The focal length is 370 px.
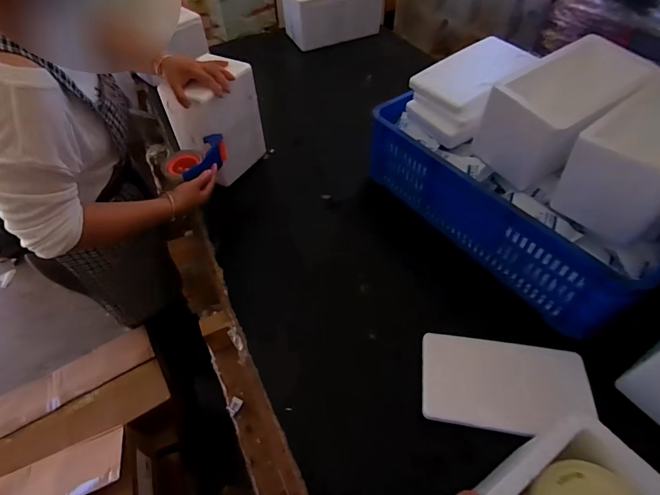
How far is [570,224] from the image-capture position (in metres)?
0.714

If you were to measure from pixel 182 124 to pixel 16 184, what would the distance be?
1.347 ft

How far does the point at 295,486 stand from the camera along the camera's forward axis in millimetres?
561

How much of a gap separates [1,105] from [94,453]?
62.1 centimetres

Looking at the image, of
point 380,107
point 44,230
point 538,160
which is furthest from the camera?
point 380,107

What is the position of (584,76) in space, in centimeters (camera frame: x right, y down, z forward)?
(48.0, -32.5, 74.4)

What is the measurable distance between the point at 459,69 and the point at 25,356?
1896 mm

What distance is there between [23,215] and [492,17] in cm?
171.4

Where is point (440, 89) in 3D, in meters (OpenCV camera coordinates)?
(0.224, -0.324, 0.785)

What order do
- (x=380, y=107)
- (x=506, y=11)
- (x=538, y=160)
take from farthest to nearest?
(x=506, y=11) > (x=380, y=107) > (x=538, y=160)

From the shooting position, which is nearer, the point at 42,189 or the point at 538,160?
the point at 42,189

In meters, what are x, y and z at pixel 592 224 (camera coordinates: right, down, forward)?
(0.449, -0.040, 0.675)

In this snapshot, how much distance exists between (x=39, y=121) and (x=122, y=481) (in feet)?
2.092

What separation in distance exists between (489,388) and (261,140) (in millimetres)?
781

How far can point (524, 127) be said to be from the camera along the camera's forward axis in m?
0.639

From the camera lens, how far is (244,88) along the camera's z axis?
0.871 meters

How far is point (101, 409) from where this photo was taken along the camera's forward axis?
3.038 feet

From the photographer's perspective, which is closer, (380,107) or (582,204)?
(582,204)

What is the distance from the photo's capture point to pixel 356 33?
4.745 ft

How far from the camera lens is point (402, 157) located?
834 millimetres

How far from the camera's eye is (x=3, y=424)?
878 mm

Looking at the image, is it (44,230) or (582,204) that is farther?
(582,204)

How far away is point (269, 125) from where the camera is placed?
65.21 inches
